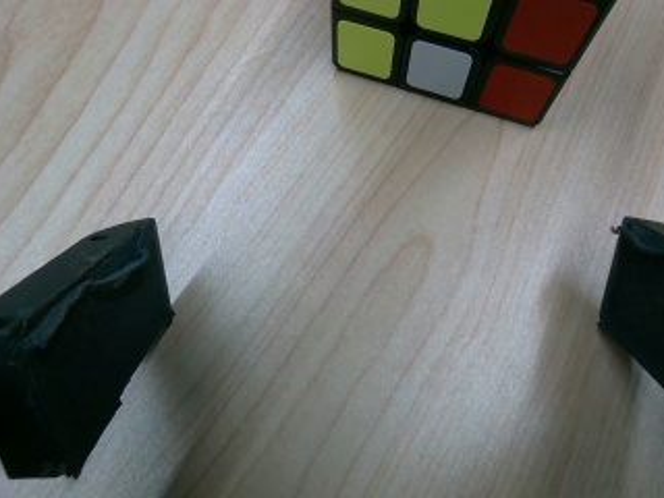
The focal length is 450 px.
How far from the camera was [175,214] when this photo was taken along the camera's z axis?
0.353 ft

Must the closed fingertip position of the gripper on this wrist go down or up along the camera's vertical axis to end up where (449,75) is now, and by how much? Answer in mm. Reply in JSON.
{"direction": "up", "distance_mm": 45}

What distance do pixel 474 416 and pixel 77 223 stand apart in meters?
0.098

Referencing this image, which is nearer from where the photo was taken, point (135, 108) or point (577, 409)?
point (577, 409)

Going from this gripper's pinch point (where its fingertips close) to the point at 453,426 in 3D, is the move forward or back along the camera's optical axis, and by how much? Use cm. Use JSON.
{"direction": "back", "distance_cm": 2.4}

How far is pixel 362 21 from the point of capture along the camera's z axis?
0.104m

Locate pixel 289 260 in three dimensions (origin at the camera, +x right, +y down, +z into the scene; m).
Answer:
(-0.009, 0.003, 0.102)

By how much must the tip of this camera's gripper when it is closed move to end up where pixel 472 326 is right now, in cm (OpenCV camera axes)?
(1.4, 1.5, -1.6)

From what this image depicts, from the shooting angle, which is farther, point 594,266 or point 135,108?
point 135,108

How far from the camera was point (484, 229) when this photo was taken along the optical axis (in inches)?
4.07

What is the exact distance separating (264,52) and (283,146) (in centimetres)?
3.2

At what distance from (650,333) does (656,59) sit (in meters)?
0.092

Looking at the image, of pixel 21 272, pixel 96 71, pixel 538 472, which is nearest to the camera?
pixel 538 472

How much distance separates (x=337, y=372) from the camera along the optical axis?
0.303 ft

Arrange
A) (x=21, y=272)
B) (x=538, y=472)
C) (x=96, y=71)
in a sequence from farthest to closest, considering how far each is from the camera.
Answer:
(x=96, y=71) → (x=21, y=272) → (x=538, y=472)

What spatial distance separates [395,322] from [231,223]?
0.044 m

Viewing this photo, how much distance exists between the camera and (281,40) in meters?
0.128

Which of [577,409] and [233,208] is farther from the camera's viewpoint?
[233,208]

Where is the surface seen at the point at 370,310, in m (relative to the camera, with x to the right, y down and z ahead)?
(0.008, 0.013, 0.097)

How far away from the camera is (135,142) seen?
0.381ft

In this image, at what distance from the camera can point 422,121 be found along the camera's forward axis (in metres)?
0.116

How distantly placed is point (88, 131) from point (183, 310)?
0.056 m

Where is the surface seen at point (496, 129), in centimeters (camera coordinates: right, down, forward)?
(4.3, -3.1, 11.4)

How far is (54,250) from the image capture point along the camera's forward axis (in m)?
0.105

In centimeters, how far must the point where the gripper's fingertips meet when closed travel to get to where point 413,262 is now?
1.0

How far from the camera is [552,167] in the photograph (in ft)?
0.359

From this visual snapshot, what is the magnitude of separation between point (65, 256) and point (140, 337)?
0.017 metres
